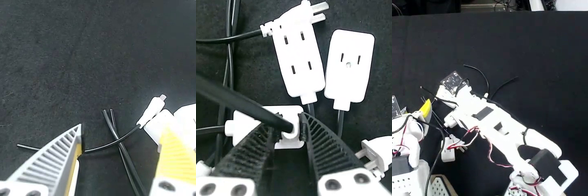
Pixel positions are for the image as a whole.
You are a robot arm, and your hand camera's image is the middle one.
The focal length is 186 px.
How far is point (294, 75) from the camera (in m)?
0.129
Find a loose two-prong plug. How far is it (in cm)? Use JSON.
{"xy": [385, 148], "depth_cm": 12.9}
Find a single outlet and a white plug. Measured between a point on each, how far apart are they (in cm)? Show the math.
Single outlet: at (349, 67), depth ≈ 13.0 cm
White plug: at (239, 124), depth ≈ 12.1 cm
Offset across the image ≈ 8.3 cm
Depth offset = 13.0 - 12.1 = 0.9 cm
Total distance = √(offset across the image² + depth offset²) = √(8.3² + 0.9²) = 8.3 cm
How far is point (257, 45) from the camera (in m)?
0.149
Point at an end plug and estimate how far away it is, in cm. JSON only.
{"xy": [302, 15], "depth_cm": 13.0}
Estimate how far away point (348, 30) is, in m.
0.150
